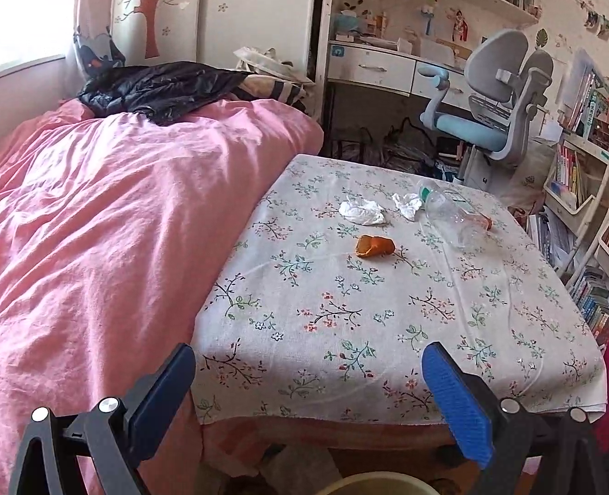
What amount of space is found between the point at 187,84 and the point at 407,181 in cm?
73.7

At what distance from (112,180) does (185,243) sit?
6.34 inches

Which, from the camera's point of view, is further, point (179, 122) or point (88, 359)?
point (179, 122)

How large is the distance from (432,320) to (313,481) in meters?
0.44

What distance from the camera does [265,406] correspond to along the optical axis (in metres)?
0.23

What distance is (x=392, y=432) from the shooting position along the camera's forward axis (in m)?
0.30

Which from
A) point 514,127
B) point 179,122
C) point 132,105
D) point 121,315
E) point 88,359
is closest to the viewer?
point 88,359

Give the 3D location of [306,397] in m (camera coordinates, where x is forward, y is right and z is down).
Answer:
(0.219, 0.002, 0.128)

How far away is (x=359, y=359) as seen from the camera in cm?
21.2

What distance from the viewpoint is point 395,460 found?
45.6 cm

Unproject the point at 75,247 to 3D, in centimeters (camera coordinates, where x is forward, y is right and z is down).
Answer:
(22.3, -23.8, -0.5)

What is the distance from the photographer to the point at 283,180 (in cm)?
47.8

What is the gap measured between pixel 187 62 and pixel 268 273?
109.4 centimetres

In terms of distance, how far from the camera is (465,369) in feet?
0.67

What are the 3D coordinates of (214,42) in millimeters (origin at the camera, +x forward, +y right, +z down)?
(1103, -454, -1043)

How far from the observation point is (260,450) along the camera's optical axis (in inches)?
14.44

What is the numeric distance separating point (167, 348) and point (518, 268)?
472 millimetres

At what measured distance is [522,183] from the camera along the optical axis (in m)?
0.92

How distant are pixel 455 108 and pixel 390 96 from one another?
1.864ft

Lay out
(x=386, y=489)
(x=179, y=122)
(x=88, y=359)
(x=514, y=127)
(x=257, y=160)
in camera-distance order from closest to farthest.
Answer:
(x=88, y=359)
(x=386, y=489)
(x=257, y=160)
(x=179, y=122)
(x=514, y=127)

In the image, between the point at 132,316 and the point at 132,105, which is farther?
the point at 132,105

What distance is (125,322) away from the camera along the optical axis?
0.19 meters

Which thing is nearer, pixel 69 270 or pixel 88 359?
pixel 88 359
